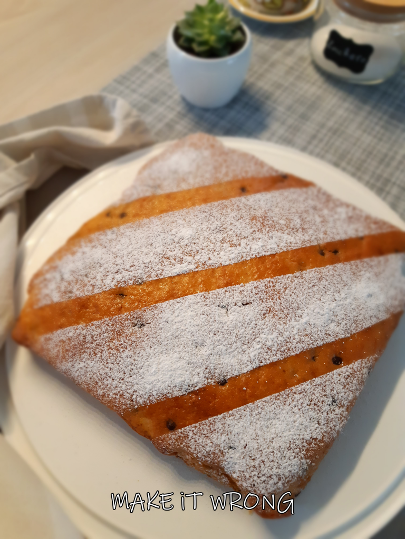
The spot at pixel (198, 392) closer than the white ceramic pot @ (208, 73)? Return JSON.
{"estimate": true}
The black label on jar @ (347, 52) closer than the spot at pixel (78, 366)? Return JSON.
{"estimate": false}
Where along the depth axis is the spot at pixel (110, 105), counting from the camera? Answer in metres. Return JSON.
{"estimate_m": 0.413}
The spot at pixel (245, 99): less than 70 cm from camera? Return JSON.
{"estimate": true}
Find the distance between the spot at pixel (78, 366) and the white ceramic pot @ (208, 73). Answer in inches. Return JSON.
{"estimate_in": 10.9}
